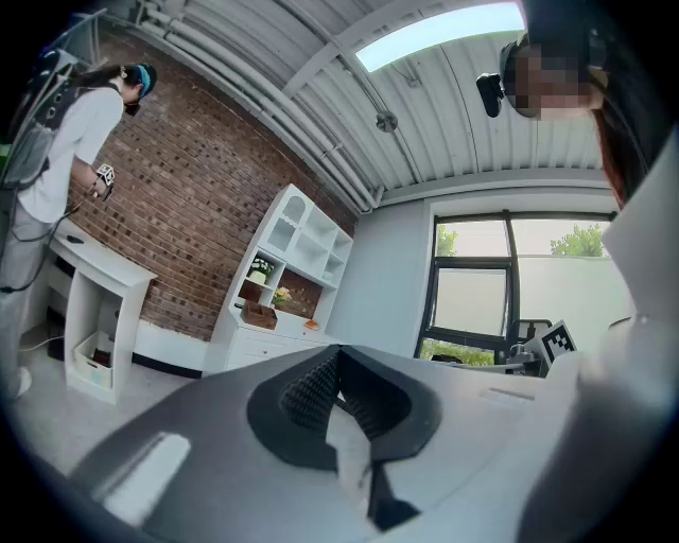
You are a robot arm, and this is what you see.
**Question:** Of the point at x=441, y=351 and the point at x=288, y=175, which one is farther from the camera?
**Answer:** the point at x=288, y=175

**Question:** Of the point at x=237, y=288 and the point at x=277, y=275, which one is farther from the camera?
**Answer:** the point at x=277, y=275

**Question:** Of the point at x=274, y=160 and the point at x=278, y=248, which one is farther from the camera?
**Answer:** the point at x=274, y=160

